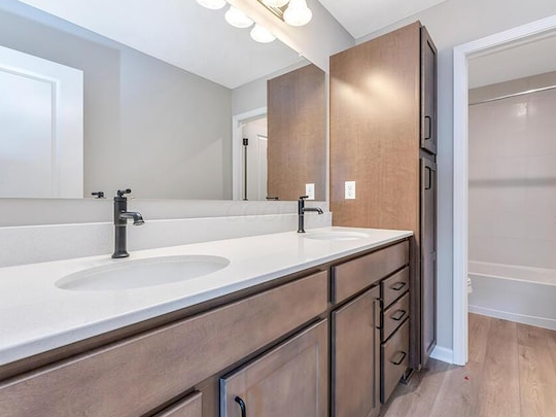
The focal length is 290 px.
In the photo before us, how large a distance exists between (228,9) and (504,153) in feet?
10.2

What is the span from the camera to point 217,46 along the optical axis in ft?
4.33

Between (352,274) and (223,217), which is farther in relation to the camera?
(223,217)

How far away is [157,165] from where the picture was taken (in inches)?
43.1

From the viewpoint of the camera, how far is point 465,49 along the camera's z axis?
172 cm

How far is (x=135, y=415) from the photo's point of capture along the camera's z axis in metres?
0.44

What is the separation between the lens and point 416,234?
1580 millimetres

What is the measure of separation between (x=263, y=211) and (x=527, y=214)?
2899 mm

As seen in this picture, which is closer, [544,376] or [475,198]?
[544,376]

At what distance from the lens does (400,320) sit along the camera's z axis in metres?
1.41

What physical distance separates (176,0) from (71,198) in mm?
856

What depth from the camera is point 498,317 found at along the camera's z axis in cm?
237

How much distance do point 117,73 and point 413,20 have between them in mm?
1941

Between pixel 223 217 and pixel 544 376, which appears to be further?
pixel 544 376

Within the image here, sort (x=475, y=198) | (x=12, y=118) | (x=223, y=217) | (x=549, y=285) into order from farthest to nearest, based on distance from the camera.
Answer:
(x=475, y=198) > (x=549, y=285) > (x=223, y=217) > (x=12, y=118)

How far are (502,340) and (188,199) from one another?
2361mm

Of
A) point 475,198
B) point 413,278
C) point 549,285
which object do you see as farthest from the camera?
point 475,198

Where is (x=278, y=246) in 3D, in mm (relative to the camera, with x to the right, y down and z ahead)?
(4, 146, 1094)

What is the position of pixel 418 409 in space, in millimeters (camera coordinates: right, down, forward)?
(685, 977, 1356)

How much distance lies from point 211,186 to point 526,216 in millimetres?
3215

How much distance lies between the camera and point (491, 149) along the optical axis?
9.95ft

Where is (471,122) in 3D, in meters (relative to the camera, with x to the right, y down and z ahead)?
(2.17, -0.97, 3.14)

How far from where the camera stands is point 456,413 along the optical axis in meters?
1.32
